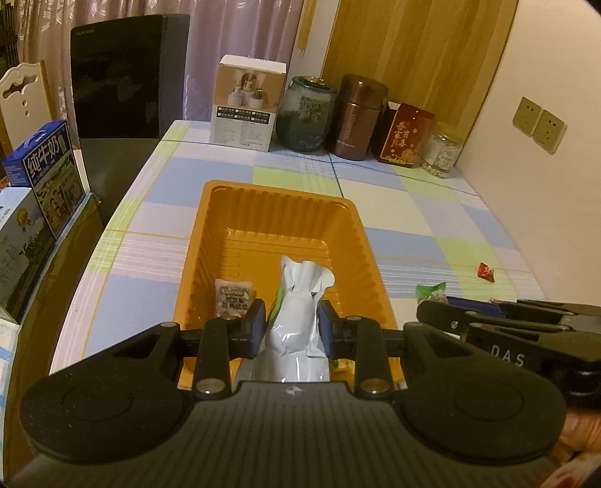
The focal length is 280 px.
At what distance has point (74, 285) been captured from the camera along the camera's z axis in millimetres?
695

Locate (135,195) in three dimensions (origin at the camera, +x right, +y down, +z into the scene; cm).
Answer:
(-26.0, -7.0, 41.0)

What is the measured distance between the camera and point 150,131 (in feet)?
2.334

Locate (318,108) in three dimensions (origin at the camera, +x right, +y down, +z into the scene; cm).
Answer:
(5.6, -27.7, 55.8)

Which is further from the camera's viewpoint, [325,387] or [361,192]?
[361,192]

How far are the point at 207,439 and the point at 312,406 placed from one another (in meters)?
0.024

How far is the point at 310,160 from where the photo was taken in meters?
0.610

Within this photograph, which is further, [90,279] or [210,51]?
[210,51]

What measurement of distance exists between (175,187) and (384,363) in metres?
0.455

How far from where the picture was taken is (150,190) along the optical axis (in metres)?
0.426

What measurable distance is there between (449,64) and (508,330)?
2.490 ft

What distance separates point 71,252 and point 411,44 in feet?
3.700

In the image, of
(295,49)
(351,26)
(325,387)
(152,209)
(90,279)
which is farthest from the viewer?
(295,49)

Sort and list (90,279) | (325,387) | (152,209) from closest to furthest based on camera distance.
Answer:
(325,387), (90,279), (152,209)

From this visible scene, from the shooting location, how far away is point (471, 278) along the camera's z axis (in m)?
0.431

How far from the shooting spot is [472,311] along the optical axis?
0.146m

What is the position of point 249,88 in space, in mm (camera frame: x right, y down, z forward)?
(-84, -291, 488)

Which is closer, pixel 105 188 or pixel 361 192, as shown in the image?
pixel 361 192

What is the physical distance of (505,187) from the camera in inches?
23.28

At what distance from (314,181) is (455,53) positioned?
555mm

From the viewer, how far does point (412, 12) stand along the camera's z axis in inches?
18.55

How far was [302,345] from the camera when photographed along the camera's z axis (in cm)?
13.3

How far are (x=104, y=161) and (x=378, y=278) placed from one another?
894mm
